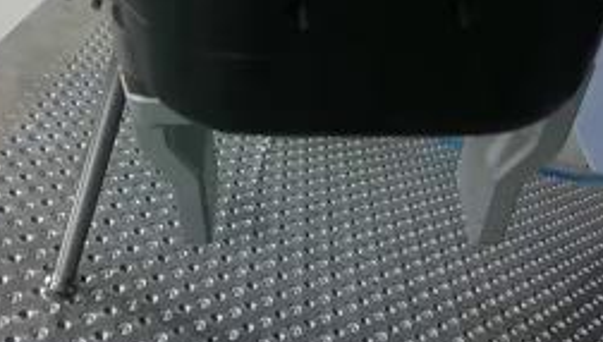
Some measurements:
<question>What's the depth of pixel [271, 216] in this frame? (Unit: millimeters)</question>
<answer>548 mm, roughly.</answer>
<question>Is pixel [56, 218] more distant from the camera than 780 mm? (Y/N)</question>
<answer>N</answer>
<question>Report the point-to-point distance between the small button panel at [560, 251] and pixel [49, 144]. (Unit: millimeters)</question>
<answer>The camera can't see the small button panel from here.</answer>
